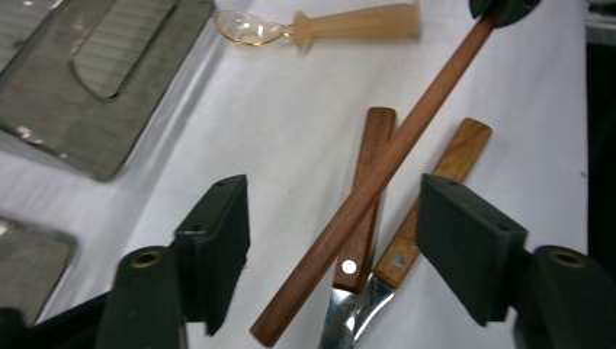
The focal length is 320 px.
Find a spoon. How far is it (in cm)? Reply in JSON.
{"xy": [390, 21], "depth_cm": 19.3}
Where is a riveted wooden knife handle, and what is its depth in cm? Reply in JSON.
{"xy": [471, 135], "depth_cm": 16.1}
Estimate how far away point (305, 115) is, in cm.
18.7
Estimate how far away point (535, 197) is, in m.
0.157
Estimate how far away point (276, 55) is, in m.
0.207
